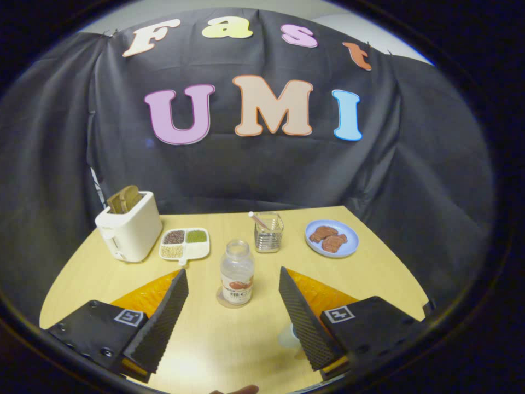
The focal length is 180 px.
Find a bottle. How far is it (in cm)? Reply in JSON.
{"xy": [237, 271], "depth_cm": 26.2}
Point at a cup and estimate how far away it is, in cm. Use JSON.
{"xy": [288, 335], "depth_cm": 25.0}
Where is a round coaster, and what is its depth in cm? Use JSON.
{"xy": [222, 301], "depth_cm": 34.2}
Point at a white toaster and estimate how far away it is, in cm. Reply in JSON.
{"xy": [129, 225], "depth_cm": 37.9}
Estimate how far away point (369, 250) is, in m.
0.449
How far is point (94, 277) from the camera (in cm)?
35.2
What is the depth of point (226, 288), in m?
0.295
